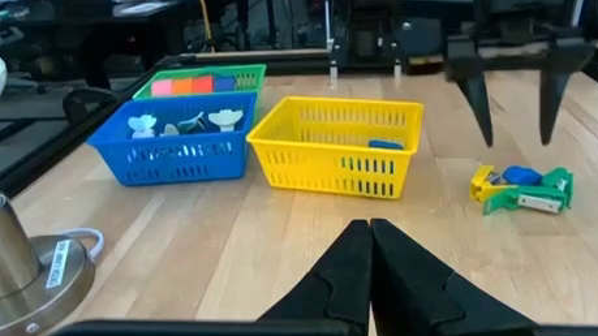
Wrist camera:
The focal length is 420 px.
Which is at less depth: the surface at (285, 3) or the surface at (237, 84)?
surface at (237, 84)

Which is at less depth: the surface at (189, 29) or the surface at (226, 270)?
surface at (226, 270)

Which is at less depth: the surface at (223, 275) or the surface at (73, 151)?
surface at (223, 275)

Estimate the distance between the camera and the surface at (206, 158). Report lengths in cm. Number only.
41.7

